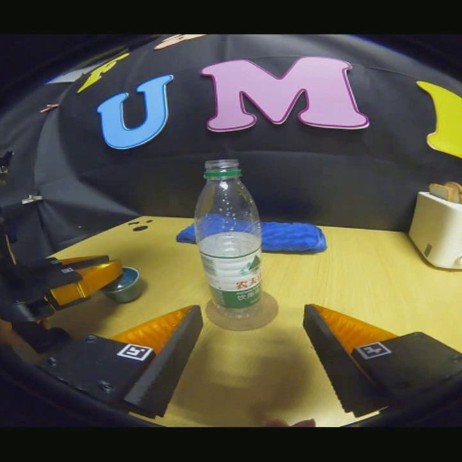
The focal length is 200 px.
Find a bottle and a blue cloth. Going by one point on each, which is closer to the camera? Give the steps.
Bottle: pixel (226, 217), depth ≈ 16.5 cm
Blue cloth: pixel (298, 238), depth ≈ 39.9 cm
Depths: 16.5 < 39.9
Answer: bottle
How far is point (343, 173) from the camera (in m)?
0.419
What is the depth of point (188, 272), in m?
0.343
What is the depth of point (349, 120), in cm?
30.9
